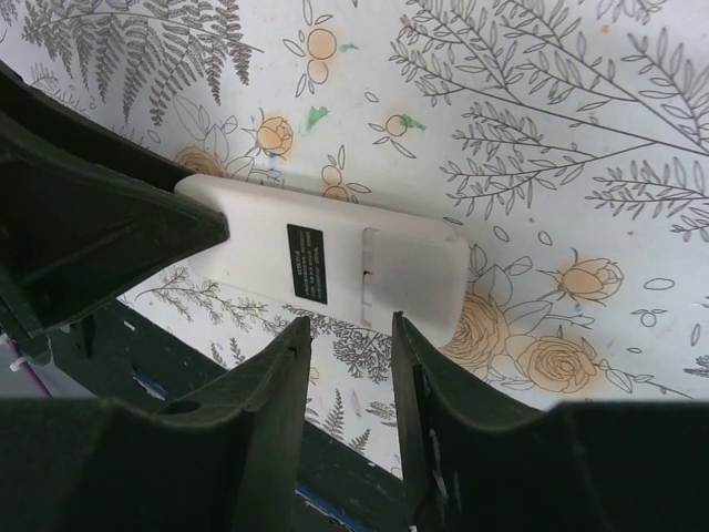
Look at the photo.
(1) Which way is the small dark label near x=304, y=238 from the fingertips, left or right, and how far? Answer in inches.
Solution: 0.8 inches left
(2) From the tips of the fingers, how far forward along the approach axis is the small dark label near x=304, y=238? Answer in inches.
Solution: ~1.8 inches
